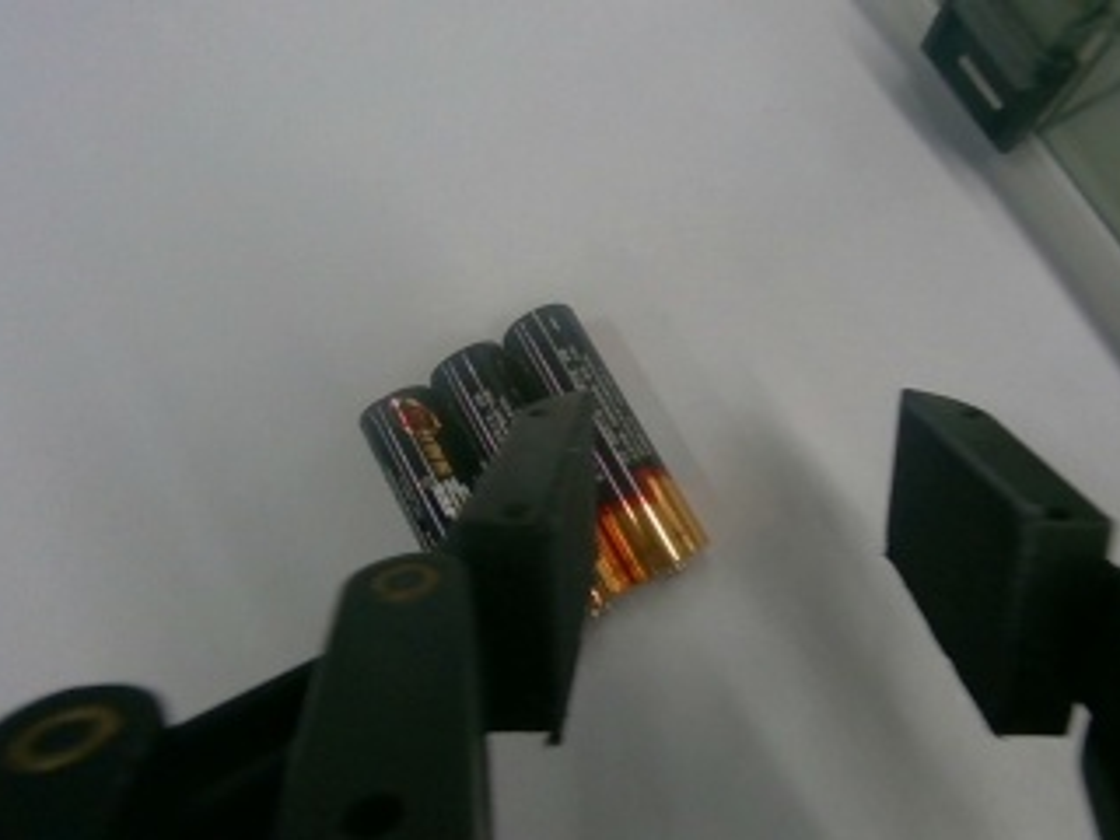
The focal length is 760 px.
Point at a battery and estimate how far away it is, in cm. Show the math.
Pixel: (652, 530)
Endpoints: (524, 315), (674, 568)
Span in the image = sqrt((674 - 524)^2 + (568 - 315)^2) = 294 px
Real span ≈ 4.9 cm
Depth = focal length * real span / span in the image = 760 * 4.9 / 294 = 12.7 cm
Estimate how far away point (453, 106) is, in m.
0.153
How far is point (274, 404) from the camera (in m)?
0.142
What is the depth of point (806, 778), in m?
0.127
